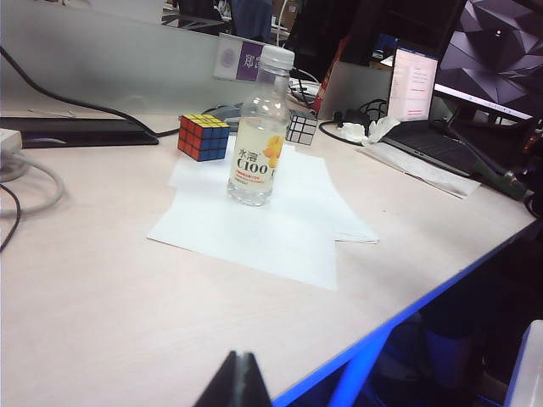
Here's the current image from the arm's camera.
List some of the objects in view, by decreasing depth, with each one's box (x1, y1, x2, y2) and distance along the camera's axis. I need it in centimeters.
1. black computer monitor: [434, 0, 543, 121]; 130.8 cm
2. black computer monitor: [285, 0, 466, 80]; 117.3 cm
3. black laptop: [383, 46, 476, 176]; 110.4 cm
4. black keyboard: [384, 125, 477, 175]; 108.5 cm
5. crumpled white tissue: [339, 122, 367, 144]; 99.7 cm
6. crumpled white tissue: [369, 116, 400, 143]; 98.7 cm
7. white paper sheet: [357, 143, 480, 198]; 84.5 cm
8. colorful Rubik's cube: [286, 110, 317, 145]; 83.9 cm
9. colorful Rubik's cube: [178, 114, 229, 161]; 59.9 cm
10. black keyboard: [0, 117, 159, 148]; 52.6 cm
11. white paper sheet: [148, 138, 378, 290]; 48.5 cm
12. clear plastic bottle: [227, 46, 294, 206]; 47.2 cm
13. white power adapter: [0, 128, 22, 168]; 42.7 cm

